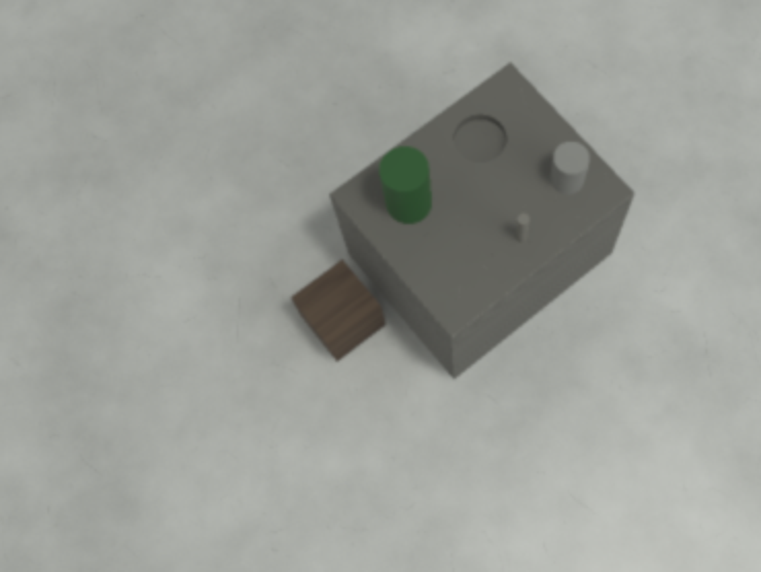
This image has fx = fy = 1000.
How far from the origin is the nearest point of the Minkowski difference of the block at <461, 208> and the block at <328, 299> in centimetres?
0.8
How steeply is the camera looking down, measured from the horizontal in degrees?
70
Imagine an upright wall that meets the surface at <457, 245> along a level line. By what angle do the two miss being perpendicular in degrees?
0
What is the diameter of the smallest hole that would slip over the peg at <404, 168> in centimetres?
2.1
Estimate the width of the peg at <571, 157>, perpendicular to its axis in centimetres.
1.6
